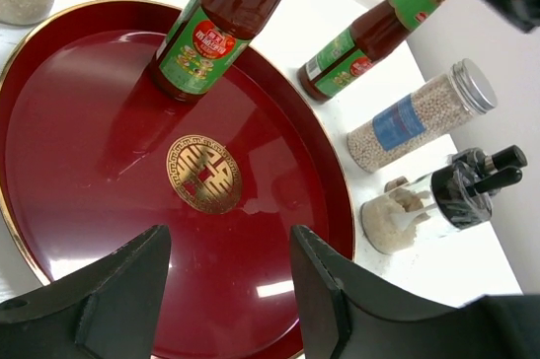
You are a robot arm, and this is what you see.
Input: how far is the yellow-capped sauce bottle near (x=367, y=41) away from the gripper tips
(Unit: cm)
Output: 32.8
Input: How far is the round red tray near (x=100, y=160) beyond where the jaws currently end, along the gripper axis? (Unit: cm)
Output: 10.0
Input: You're trying to reach the round red tray near (x=100, y=160). Move left or right?
Output: left
